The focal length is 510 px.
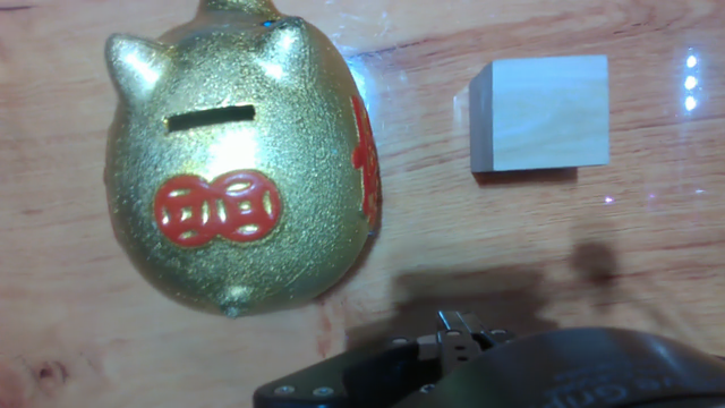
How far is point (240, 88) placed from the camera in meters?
0.210

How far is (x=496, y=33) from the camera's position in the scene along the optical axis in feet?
1.066

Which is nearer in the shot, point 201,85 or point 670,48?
point 201,85

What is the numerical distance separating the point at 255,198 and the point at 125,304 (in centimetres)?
17.9

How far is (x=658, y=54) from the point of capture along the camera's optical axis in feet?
1.071

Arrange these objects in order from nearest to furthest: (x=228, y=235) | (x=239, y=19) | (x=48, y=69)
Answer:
(x=228, y=235), (x=239, y=19), (x=48, y=69)

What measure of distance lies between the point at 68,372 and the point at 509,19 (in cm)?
36.1

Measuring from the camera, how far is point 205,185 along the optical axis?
20.4 centimetres

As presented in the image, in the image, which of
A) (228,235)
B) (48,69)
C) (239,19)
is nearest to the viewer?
(228,235)

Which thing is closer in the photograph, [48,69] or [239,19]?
[239,19]

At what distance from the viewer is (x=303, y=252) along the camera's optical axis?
22.2cm

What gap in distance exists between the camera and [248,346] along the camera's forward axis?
0.333 metres

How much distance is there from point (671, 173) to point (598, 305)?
0.096m

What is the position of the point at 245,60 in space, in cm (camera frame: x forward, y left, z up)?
(21.4, 5.2, 6.1)

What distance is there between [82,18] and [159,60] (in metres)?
0.154

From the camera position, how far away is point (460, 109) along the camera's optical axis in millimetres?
327

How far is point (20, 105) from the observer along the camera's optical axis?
324 mm

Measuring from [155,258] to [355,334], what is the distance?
0.501ft

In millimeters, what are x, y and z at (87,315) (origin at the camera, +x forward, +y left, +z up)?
(330, 181, -70)

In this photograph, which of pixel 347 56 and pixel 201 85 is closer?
pixel 201 85

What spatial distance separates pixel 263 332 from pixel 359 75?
6.95 inches

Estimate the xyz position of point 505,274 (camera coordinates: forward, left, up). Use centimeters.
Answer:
(33.2, -8.8, -4.4)

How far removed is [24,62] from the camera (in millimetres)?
323
